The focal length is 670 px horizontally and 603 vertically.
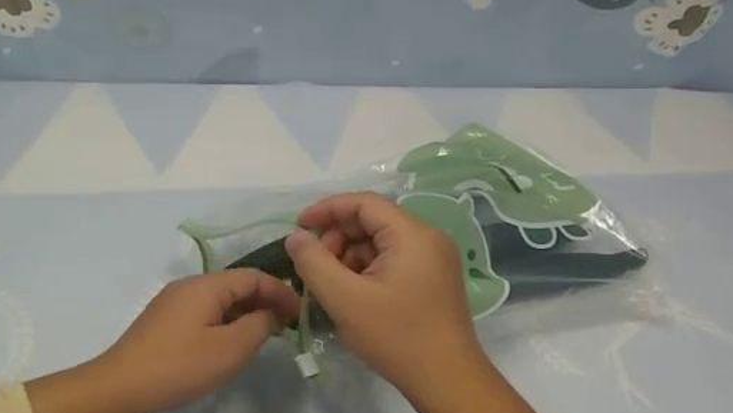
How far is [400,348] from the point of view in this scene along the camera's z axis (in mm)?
342

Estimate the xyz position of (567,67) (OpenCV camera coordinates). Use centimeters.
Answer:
(19.3, -15.2, 73.1)

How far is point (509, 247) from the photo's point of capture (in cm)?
57.9

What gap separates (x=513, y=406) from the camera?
0.356 meters

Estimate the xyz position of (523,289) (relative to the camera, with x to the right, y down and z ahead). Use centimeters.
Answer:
(12.1, 7.4, 57.6)

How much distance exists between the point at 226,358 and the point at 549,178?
34.8cm

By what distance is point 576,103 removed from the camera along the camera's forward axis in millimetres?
739

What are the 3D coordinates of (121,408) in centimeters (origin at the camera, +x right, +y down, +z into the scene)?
(-12.6, 11.7, 33.1)

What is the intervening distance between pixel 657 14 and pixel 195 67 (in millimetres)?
434

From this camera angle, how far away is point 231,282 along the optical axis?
392mm

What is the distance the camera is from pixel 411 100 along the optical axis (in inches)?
28.21

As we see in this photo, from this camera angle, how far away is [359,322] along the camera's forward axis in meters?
0.345

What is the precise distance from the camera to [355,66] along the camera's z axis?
69.9 cm

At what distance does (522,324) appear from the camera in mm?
558

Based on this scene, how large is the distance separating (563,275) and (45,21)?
52.7 centimetres
